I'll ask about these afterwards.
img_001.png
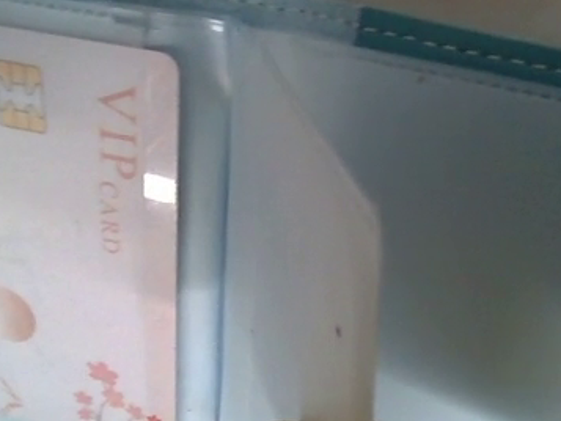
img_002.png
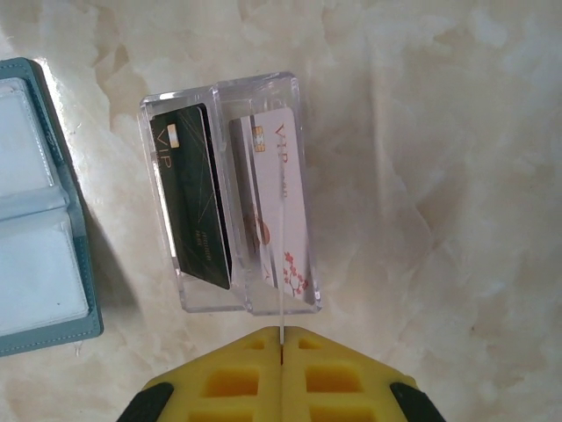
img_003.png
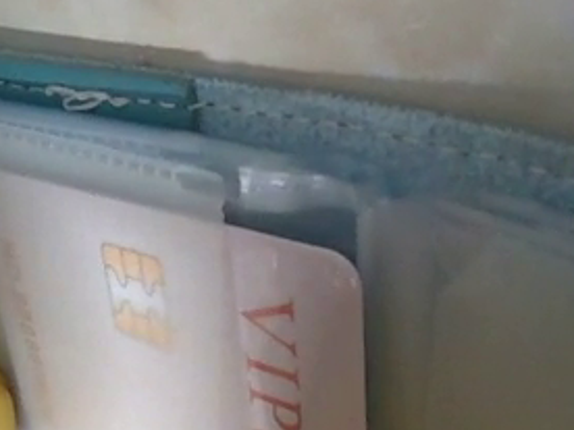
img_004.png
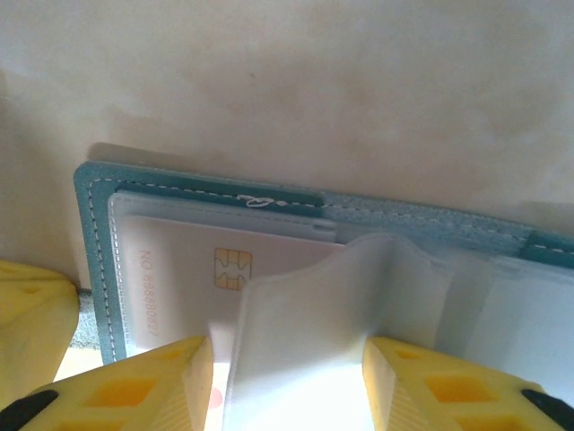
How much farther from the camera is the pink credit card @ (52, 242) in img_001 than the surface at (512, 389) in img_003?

0.043 metres

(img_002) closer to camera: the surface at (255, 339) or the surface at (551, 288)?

The surface at (255, 339)

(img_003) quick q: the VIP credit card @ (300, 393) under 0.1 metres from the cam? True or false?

True

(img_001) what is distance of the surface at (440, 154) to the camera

~0.087 metres

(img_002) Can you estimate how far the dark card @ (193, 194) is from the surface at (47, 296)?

~0.107 metres

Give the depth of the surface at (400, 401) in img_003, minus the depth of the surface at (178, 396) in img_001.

-0.045 metres

